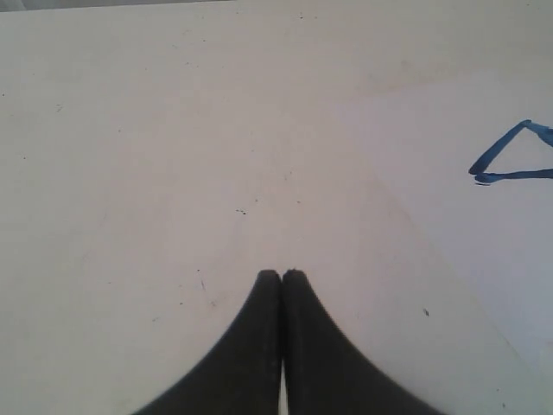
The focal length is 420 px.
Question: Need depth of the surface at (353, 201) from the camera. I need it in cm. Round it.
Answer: About 32 cm

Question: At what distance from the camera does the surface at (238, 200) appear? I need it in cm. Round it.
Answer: About 33 cm

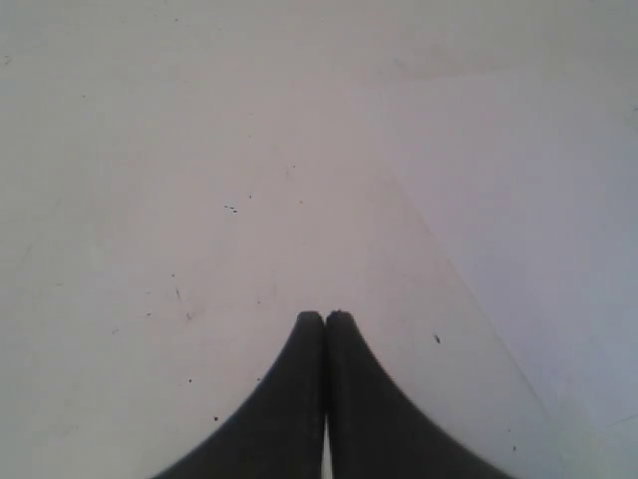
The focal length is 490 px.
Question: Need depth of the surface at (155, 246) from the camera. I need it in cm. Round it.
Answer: About 28 cm

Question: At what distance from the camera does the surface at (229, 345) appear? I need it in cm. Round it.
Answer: About 24 cm

